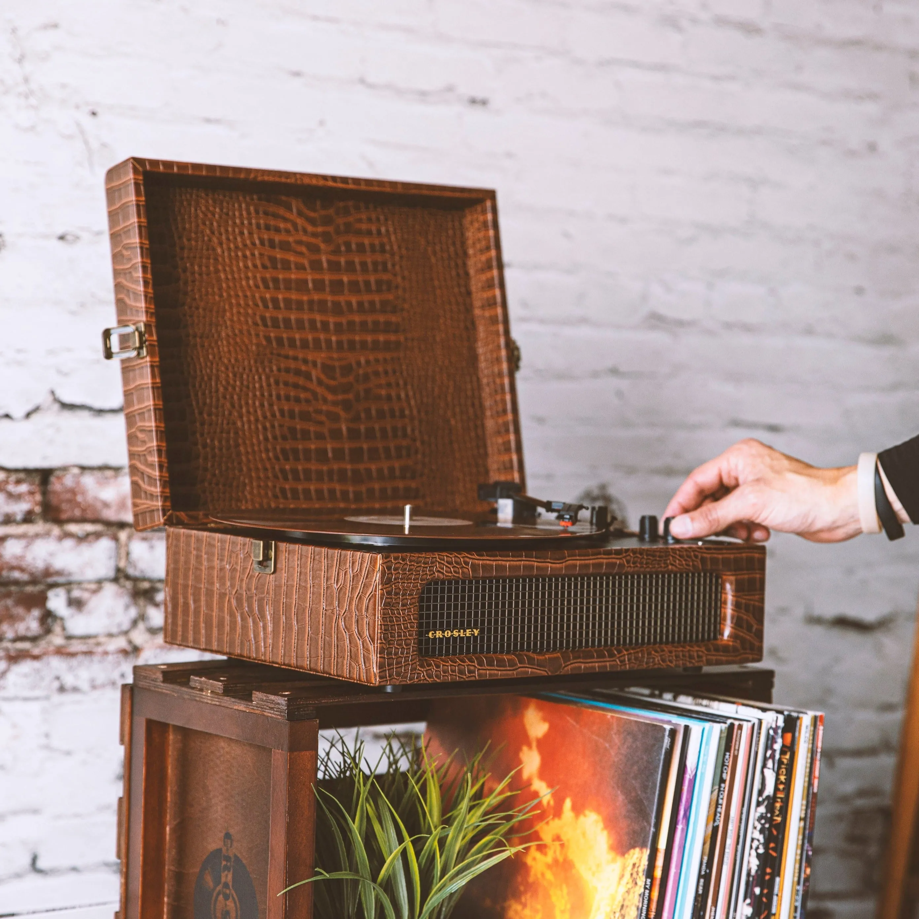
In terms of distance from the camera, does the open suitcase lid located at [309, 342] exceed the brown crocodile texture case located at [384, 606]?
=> yep
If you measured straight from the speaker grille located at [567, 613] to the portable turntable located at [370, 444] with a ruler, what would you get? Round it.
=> The distance separating the speaker grille located at [567, 613] and the portable turntable located at [370, 444] is roughly 1 ft.
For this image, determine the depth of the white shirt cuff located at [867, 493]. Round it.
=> In camera coordinates, the white shirt cuff located at [867, 493] has a depth of 5 ft.
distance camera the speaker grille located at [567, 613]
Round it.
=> The depth at the speaker grille located at [567, 613] is 4 ft.
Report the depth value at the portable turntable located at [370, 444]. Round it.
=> From where the picture was taken, the portable turntable located at [370, 444] is about 5 ft away.
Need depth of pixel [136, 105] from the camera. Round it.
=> Measured from the camera, pixel [136, 105] is 5 ft away.
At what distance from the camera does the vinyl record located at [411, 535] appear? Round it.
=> The vinyl record located at [411, 535] has a depth from the camera of 4 ft.
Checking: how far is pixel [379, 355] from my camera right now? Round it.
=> Pixel [379, 355] sits 5 ft from the camera.
